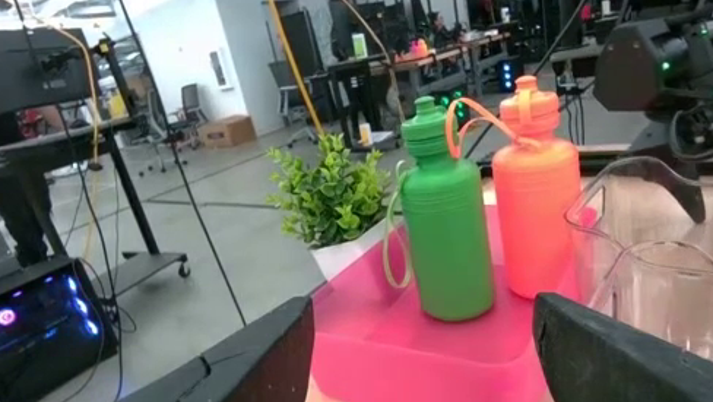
Is the surface at column 250, row 297 farther from the camera than the surface at column 225, row 186, or is it the other way around?
surface at column 225, row 186
Which has the lower depth value, the surface at column 373, row 357 or the surface at column 120, row 323?
surface at column 373, row 357
Work out how far the surface at column 140, row 354 is from the camera's viewpoint. Measure in m.
2.10
From where the camera stands, is the surface at column 63, row 60 or the surface at column 260, row 107 closer?
surface at column 63, row 60
